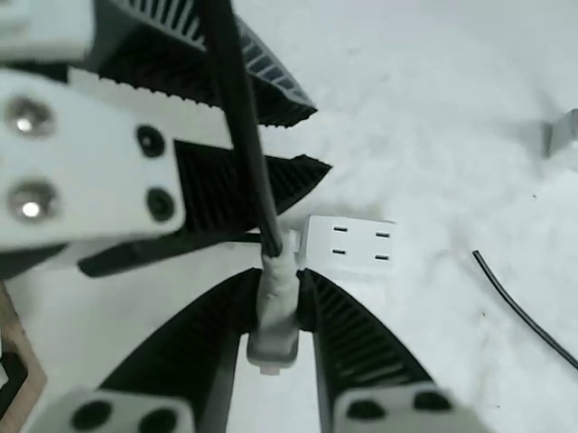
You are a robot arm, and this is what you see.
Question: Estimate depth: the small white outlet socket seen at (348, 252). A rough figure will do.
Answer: 22 cm

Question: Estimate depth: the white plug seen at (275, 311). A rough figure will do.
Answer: 12 cm

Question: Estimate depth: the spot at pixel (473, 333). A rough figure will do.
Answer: 21 cm

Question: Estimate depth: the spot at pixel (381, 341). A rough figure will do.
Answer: 9 cm

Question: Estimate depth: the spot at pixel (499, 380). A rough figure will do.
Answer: 20 cm

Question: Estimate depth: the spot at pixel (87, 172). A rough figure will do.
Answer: 6 cm

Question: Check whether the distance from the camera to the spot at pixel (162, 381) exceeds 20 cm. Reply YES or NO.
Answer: NO

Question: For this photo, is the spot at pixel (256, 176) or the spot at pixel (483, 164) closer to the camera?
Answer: The spot at pixel (256, 176)

